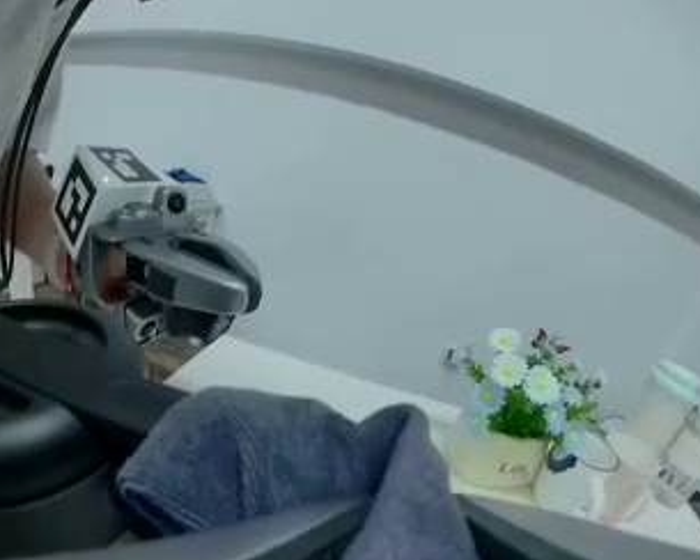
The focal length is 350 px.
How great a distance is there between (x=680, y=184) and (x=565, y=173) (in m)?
0.478

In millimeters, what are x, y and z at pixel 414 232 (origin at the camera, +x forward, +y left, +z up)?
(1466, -269, 204)

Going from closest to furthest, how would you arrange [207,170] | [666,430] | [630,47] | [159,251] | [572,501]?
[159,251]
[572,501]
[666,430]
[630,47]
[207,170]

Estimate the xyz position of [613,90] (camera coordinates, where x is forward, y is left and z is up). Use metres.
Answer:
(1.011, -0.942, 0.749)

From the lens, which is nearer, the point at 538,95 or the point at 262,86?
the point at 538,95

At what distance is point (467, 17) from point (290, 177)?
96.3cm

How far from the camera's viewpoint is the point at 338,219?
1545mm

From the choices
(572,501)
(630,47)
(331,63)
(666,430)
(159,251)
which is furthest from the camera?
(331,63)

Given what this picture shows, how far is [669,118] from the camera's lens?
3.159 feet

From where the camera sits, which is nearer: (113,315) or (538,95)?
(113,315)

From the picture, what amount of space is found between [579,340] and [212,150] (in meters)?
1.946

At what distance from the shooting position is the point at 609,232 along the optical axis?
4.047ft

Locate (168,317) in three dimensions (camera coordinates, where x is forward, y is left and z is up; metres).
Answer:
(0.293, 0.159, -0.030)

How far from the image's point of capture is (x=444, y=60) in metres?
1.163

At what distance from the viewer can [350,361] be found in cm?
168.7

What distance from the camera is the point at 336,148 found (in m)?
1.479

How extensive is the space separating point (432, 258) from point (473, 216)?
0.247 metres

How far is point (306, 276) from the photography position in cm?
164.5

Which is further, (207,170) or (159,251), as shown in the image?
(207,170)

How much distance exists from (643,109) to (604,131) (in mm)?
200

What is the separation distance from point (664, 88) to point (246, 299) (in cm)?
163.0

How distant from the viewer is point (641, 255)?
47.49 inches

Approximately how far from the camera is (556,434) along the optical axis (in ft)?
0.984
